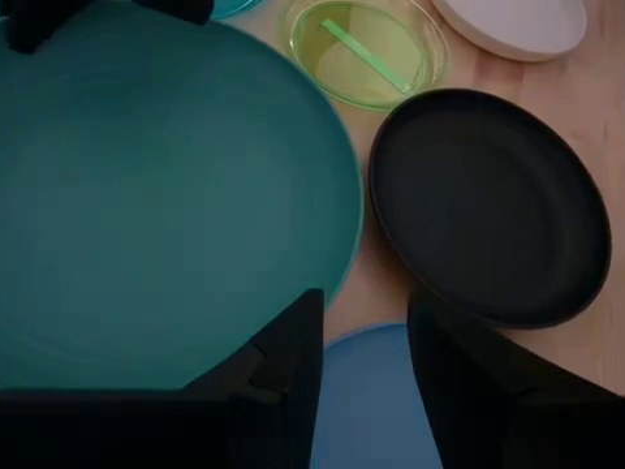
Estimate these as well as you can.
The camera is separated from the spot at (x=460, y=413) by 3 inches.
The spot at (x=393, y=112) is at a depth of 13 inches.
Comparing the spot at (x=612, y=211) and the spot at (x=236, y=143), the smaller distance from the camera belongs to the spot at (x=236, y=143).
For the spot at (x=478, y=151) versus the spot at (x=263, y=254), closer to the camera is the spot at (x=263, y=254).
